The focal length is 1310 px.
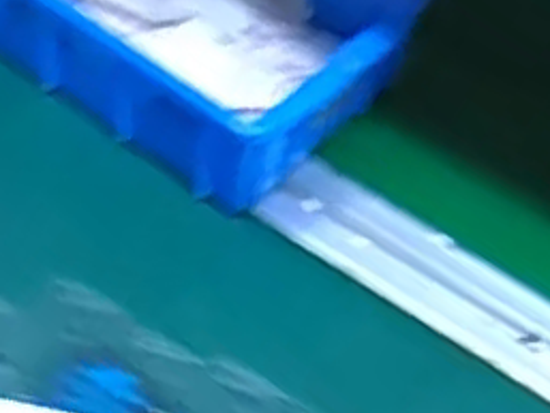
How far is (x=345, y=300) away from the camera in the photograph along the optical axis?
0.554 meters

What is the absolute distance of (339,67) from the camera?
546 mm

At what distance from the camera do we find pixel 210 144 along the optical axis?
0.541 m

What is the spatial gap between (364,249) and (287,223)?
3.5cm

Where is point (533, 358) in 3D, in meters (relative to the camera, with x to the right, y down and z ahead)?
(0.105, 0.062, 0.548)

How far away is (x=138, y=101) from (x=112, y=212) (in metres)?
0.053

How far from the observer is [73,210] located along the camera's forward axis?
1.935 feet

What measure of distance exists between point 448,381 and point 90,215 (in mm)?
174

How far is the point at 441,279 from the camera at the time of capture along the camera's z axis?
570 mm

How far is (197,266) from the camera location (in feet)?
1.863

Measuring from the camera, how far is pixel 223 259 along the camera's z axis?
1.860 feet

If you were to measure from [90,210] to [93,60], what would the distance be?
68mm

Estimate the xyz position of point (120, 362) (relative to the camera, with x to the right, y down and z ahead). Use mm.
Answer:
(-60, 61, 514)

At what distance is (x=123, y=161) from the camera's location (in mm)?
590

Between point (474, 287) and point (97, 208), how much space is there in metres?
0.169

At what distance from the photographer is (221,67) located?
0.585m

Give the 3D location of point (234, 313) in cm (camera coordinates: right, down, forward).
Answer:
(-1.7, 4.4, 54.7)
